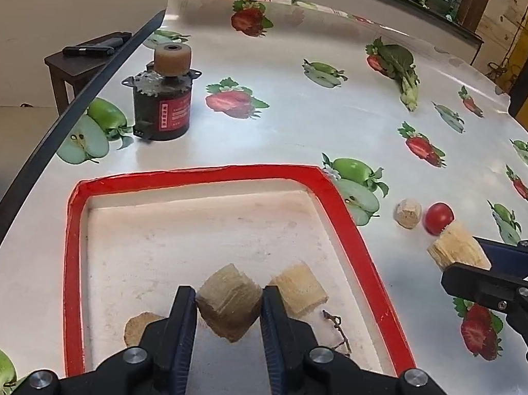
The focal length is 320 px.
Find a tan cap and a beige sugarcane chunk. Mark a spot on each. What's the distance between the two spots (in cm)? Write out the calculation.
Tan cap: pixel (172, 57), depth ≈ 24.6 cm
Beige sugarcane chunk: pixel (230, 298), depth ≈ 10.9 cm
Difference in the image plane ≈ 17.2 cm
Depth difference = 24.6 - 10.9 = 13.7 cm
Straight-line distance = √(difference in the image plane² + depth difference²) = √(17.2² + 13.7²) = 22.0 cm
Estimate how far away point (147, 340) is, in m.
0.089
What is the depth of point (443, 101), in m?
0.510
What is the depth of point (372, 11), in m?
1.017
